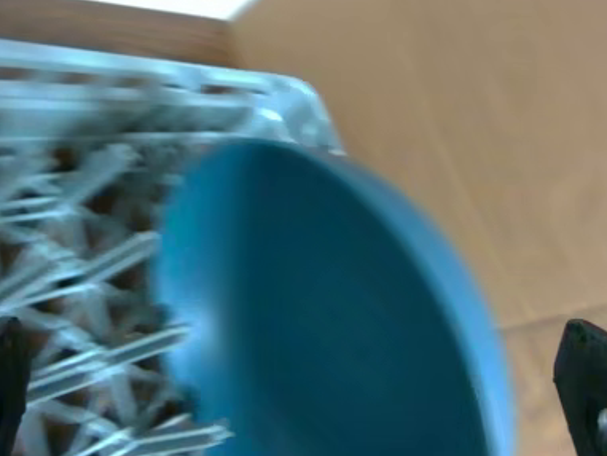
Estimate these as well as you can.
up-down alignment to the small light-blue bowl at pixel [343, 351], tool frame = Down 114 millimetres.
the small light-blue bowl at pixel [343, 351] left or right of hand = Right.
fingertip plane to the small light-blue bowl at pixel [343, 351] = 124 millimetres.
